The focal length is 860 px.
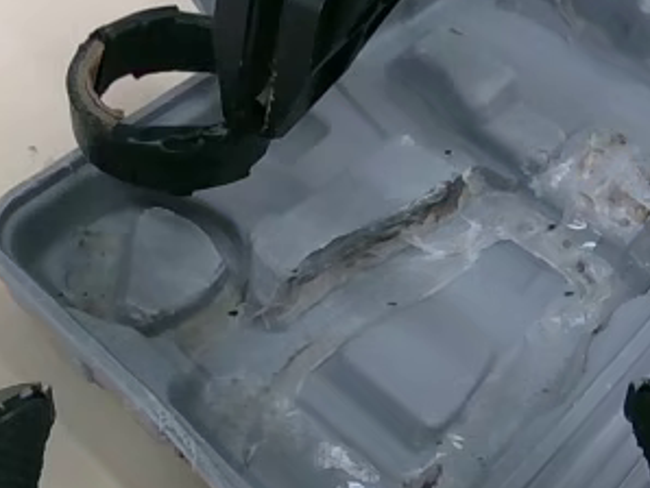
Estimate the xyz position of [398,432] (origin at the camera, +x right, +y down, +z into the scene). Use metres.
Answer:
(0.015, 0.040, 0.181)

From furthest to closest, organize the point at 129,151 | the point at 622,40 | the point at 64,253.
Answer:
the point at 622,40
the point at 64,253
the point at 129,151

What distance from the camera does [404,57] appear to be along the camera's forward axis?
0.827 feet

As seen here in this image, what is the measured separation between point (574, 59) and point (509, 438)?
140 mm

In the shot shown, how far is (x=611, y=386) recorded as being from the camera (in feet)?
0.575

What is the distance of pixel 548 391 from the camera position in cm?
19.0

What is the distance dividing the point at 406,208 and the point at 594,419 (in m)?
0.068

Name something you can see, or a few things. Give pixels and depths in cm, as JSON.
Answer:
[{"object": "case", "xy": [454, 316], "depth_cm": 20.3}]

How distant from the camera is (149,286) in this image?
19.5cm

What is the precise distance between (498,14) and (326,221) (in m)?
0.118

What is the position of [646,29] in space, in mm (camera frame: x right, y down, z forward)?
(94, -62, 267)

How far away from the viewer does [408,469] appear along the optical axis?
0.176m

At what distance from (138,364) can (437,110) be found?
0.366 ft

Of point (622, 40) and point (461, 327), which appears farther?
point (622, 40)

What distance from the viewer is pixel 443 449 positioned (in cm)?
18.0

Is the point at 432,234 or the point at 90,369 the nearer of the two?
the point at 90,369

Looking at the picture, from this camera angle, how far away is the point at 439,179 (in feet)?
0.714

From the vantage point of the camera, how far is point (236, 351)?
191 mm
